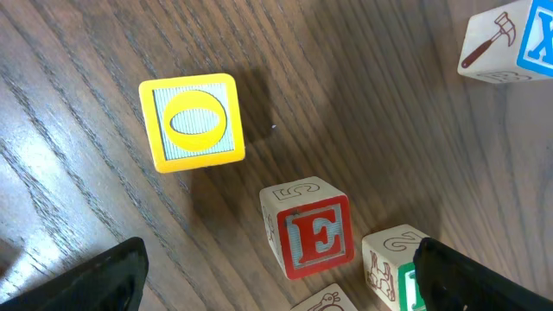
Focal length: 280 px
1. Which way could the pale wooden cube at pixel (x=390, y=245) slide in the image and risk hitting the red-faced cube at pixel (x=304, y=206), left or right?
left
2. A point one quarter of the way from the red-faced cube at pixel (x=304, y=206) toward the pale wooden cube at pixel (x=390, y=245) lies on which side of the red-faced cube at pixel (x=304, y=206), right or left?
right
